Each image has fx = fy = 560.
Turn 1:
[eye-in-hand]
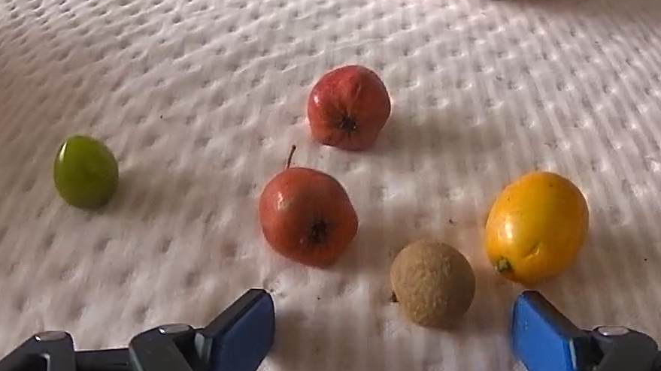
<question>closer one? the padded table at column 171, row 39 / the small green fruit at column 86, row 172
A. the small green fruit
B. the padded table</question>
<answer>A</answer>
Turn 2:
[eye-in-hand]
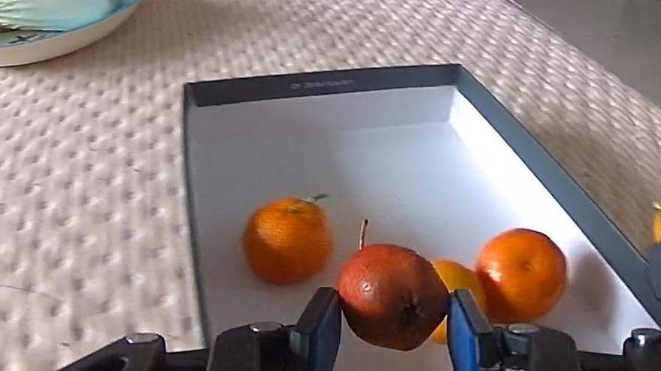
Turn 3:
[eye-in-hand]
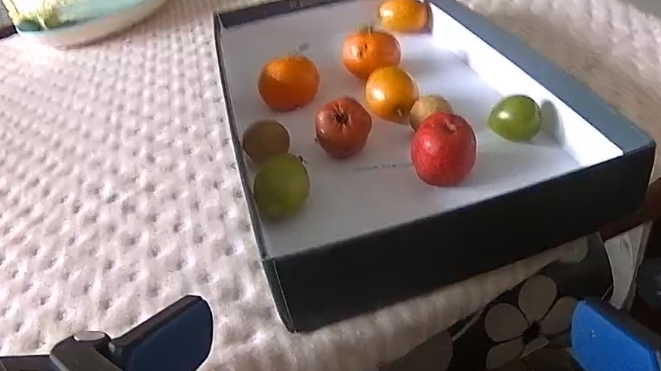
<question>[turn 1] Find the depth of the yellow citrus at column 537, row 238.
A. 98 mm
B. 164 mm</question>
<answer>B</answer>
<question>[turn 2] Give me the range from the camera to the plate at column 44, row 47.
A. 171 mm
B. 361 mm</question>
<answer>B</answer>
